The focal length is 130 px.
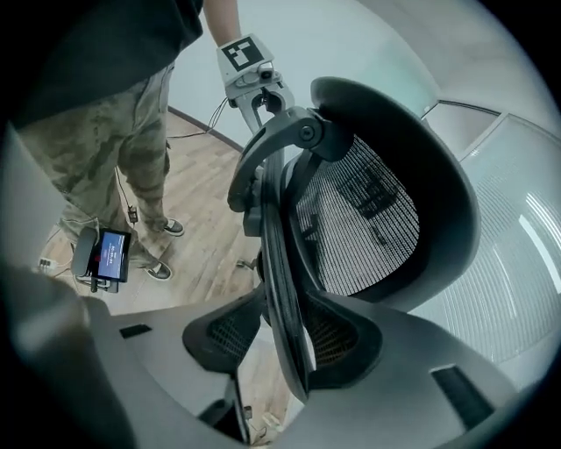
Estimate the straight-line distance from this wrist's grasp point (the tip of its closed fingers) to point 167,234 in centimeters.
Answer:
103.2

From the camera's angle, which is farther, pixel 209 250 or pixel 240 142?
pixel 240 142

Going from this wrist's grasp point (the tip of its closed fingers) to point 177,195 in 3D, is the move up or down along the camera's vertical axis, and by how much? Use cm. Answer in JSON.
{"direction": "up", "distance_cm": 29.6}

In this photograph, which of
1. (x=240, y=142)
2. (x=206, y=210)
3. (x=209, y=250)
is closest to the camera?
(x=209, y=250)

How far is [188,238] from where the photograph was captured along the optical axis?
84.3 cm

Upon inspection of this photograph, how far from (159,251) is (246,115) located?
0.965 m

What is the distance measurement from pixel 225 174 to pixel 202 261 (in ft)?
3.278

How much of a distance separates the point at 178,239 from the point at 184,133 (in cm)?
151.6

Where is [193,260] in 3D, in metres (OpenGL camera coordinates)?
(-0.607, -0.248, -0.795)

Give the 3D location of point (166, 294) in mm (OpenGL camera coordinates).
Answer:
(-690, -423, -592)

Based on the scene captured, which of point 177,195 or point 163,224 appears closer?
point 163,224

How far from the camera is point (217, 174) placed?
1.313 meters

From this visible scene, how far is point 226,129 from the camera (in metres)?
1.588

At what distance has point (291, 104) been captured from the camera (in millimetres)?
201

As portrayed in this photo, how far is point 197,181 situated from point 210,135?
1051 millimetres

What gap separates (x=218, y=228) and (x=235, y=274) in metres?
0.391

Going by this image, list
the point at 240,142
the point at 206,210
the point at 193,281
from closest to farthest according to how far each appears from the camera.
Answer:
the point at 193,281, the point at 206,210, the point at 240,142

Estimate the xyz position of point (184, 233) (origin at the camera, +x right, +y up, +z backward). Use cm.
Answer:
(-71.1, -7.1, -84.1)

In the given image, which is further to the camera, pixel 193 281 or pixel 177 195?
pixel 177 195

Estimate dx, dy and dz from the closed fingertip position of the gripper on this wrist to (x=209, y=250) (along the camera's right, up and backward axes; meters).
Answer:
(-0.527, -0.141, -0.787)

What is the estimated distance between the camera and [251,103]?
183mm

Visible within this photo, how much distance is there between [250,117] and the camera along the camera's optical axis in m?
0.196

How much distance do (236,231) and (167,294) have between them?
69.0 centimetres

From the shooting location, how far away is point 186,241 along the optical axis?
2.705 feet

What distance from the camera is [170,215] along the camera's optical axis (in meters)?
0.831

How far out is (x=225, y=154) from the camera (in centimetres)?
155.7
